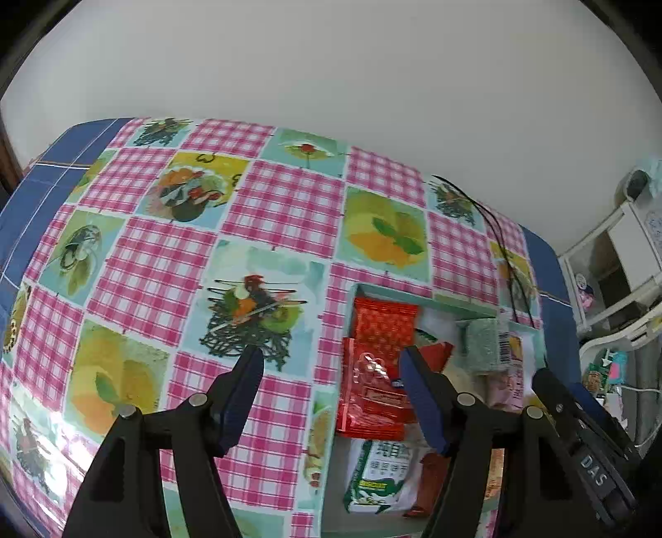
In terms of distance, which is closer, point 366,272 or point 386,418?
point 386,418

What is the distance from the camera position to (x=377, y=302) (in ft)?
0.70

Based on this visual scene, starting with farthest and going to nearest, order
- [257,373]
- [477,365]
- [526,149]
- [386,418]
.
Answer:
[526,149]
[477,365]
[386,418]
[257,373]

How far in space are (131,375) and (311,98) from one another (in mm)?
404

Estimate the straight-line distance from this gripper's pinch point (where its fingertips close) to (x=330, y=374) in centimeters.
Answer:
9.3

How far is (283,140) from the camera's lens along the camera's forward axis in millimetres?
321

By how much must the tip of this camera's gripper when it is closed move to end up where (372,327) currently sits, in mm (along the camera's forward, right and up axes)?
(74, 35, -1)

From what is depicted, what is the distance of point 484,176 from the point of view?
0.36 metres

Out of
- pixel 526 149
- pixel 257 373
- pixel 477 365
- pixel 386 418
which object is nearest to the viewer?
pixel 257 373

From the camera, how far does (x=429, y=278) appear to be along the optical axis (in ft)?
0.92

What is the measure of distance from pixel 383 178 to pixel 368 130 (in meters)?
0.08

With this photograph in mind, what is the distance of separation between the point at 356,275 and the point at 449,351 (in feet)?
0.42

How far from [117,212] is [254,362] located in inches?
11.21

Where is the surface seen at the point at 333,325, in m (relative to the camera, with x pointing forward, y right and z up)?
(0.234, 0.003, -0.038)

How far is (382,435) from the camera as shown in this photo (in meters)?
0.17

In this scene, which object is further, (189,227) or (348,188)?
(348,188)

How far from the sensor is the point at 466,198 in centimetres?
37.6

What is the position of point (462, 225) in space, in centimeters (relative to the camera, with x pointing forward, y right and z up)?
(34.1, 20.1, 8.9)

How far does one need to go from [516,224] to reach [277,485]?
575mm

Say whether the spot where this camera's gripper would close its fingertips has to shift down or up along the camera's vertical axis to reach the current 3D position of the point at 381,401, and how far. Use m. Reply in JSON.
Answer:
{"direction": "down", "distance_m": 0.039}

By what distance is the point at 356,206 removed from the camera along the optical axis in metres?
0.30

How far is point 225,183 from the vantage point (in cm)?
26.7

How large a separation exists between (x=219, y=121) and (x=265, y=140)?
0.321ft

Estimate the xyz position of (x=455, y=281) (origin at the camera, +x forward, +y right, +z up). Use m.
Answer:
(0.291, 0.156, 0.004)

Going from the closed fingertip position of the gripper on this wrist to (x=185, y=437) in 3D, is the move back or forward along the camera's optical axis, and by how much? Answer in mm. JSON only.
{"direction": "back", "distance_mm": 77}

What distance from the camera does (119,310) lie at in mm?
181

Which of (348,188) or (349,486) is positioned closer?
(349,486)
